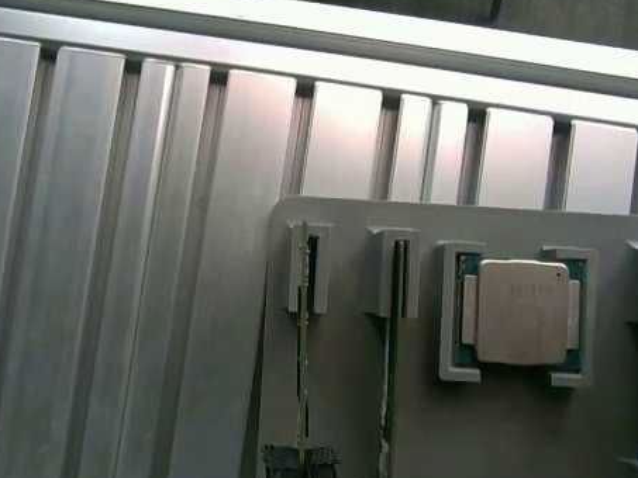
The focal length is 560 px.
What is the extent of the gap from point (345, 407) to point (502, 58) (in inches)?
6.85

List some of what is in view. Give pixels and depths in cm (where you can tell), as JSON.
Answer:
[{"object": "ram", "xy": [304, 335]}, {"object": "slatted desk", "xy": [78, 265], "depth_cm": 24.3}]

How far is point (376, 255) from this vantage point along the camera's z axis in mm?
230

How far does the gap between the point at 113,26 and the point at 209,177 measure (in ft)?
0.27

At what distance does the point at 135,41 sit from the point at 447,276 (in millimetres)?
175

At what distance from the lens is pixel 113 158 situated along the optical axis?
24.8cm

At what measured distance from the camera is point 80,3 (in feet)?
0.83

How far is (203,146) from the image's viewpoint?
25.3 cm

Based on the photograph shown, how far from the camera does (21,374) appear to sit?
23.7cm

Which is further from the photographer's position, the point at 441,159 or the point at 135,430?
the point at 441,159

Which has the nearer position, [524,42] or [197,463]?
[197,463]

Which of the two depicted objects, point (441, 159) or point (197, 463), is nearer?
point (197, 463)

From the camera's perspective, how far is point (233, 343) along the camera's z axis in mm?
245

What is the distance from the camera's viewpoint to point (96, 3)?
25.2 cm

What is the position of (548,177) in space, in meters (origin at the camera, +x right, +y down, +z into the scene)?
(0.106, -0.028, 0.268)

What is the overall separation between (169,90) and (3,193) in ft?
0.29

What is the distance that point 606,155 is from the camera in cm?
26.6

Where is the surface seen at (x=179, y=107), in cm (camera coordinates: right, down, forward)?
(-6.4, -6.0, 25.2)
